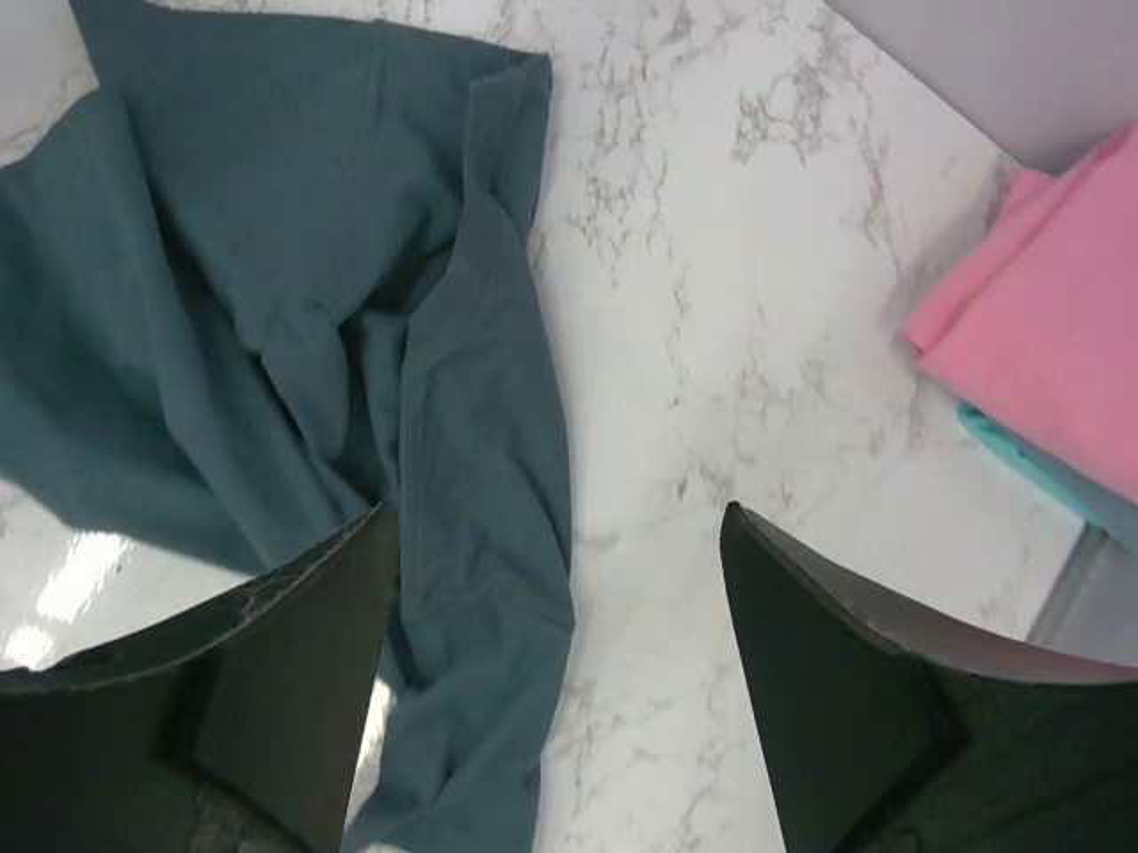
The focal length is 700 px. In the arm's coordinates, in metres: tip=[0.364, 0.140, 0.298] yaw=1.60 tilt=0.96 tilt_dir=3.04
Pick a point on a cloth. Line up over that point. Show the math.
Cloth: pixel (271, 315)
Going straight down, the gripper lands at: (476, 498)
Gap right in the picture ≈ -0.111 m
Gap up in the picture ≈ 0.097 m
Picture right, in the arm's axes = (cos(yaw), sin(yaw)) = (cos(1.60), sin(1.60)) = (-0.029, 1.000)
Picture up, in the arm's axes = (-sin(yaw), cos(yaw)) = (-1.000, -0.029)
Move = gap right · picture right + gap up · picture up = -0.111 · (-0.029, 1.000) + 0.097 · (-1.000, -0.029) = (-0.094, -0.114) m
Goal = tip + move = (0.364, 0.140) + (-0.094, -0.114) = (0.270, 0.026) m
Length of the move = √((-0.094)² + (-0.114)²) = 0.148 m
Lined up before the move (within 0.02 m)? 0.148 ≥ 0.02, so no
